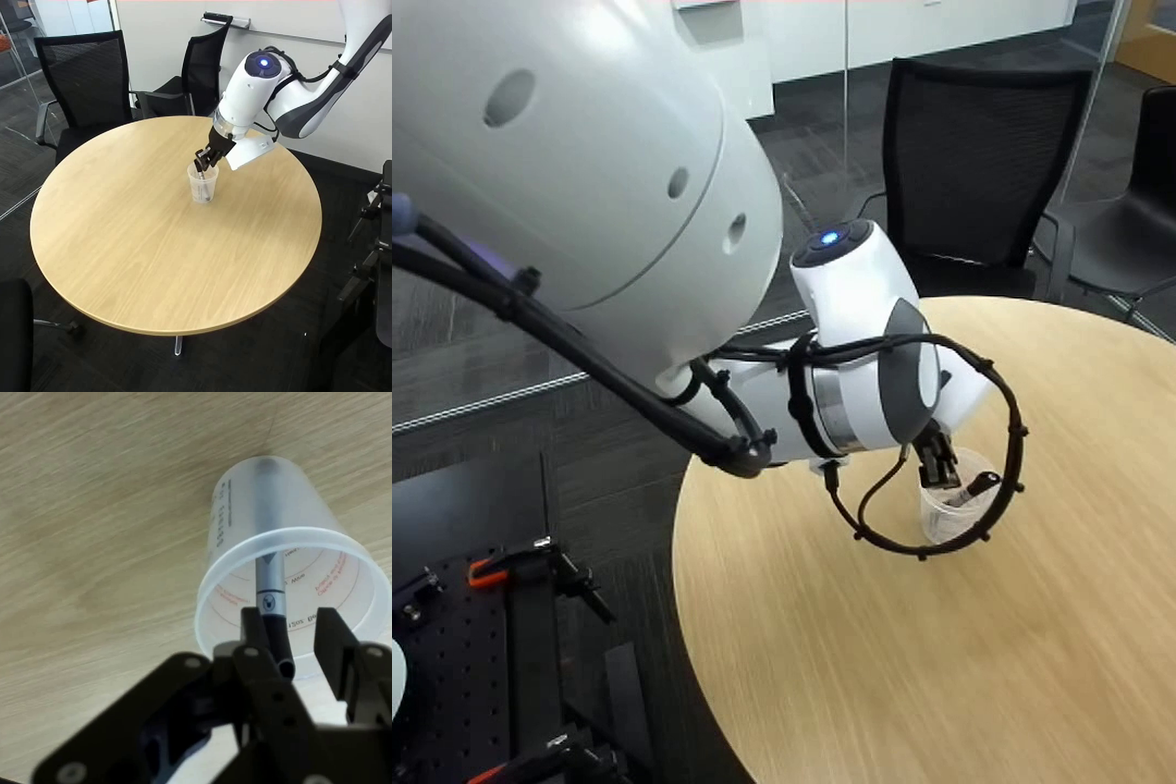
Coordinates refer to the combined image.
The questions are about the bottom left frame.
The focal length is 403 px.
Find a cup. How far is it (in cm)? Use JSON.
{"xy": [239, 509], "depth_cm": 19.6}
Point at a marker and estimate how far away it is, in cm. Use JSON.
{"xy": [269, 583], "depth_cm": 19.9}
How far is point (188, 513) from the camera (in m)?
0.268
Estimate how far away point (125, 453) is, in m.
0.239
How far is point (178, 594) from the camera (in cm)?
31.5
